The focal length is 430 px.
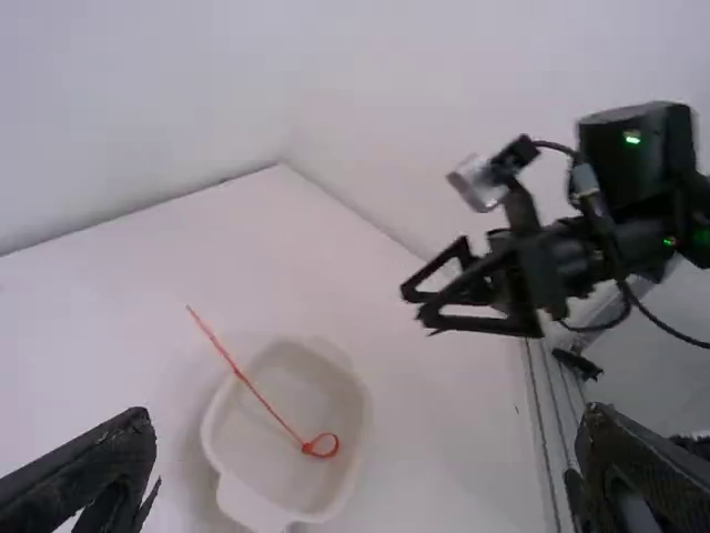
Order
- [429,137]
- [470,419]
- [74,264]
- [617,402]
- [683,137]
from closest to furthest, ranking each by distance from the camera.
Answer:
[683,137] < [74,264] < [470,419] < [429,137] < [617,402]

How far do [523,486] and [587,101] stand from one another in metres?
0.69

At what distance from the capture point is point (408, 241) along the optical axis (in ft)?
3.32

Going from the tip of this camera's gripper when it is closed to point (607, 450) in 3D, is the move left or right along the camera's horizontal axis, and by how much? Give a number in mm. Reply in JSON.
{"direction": "right", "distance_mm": 47}

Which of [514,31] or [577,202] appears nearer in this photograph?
[577,202]

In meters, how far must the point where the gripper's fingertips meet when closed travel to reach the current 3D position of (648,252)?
0.31

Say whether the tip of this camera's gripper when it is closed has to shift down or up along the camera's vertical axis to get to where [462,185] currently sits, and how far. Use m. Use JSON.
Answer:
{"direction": "up", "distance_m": 0.099}

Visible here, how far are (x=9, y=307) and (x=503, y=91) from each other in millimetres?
844

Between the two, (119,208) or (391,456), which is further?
(119,208)

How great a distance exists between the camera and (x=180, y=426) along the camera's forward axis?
382 millimetres

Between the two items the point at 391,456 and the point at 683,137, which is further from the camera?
the point at 391,456

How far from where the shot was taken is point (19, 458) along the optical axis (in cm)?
30.2

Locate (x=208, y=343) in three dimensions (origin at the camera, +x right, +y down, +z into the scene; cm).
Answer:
(-17.2, 8.0, 47.4)

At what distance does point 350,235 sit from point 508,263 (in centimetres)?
63.0

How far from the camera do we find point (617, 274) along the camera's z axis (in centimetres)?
32.2

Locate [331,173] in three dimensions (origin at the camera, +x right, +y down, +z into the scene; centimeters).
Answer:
(-7.8, -22.5, 100.9)

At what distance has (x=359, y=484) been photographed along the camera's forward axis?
43.7 cm

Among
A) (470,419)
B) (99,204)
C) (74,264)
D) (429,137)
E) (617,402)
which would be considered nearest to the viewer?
(74,264)

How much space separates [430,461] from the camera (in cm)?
51.7

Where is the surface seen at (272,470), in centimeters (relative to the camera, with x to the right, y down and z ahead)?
(-8.5, 18.3, 39.6)

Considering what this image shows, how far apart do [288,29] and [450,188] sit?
0.45 metres

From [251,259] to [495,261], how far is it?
0.44 meters

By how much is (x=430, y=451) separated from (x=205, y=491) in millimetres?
281

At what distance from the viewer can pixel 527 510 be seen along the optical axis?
0.54m

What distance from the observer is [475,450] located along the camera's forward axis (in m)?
0.58

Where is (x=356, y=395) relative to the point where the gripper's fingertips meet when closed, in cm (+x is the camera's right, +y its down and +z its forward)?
(-0.9, 10.6, 39.1)

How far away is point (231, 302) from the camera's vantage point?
54.5 cm
